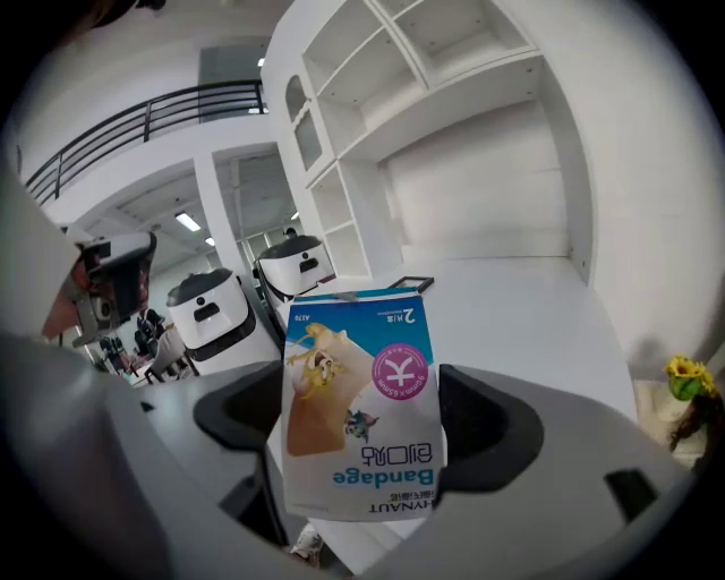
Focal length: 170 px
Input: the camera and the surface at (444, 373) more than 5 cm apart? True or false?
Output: true
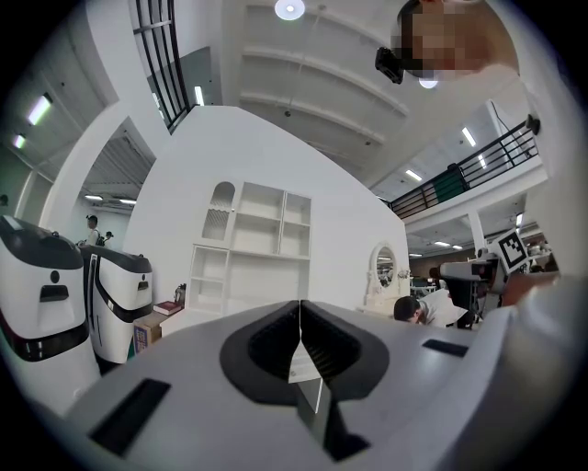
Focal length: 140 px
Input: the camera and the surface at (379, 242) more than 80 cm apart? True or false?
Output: true
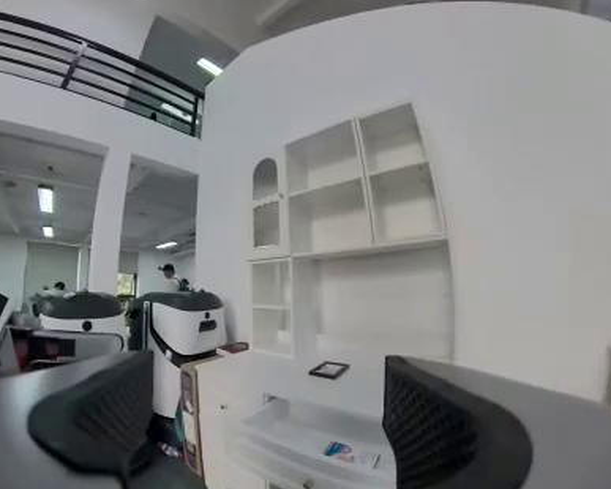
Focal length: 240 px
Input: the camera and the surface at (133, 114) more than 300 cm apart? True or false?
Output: false
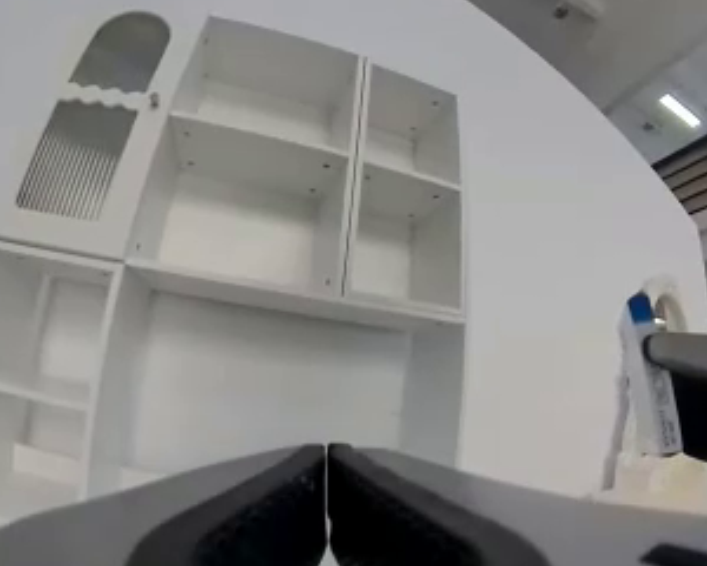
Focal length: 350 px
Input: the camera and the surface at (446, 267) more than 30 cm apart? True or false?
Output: true
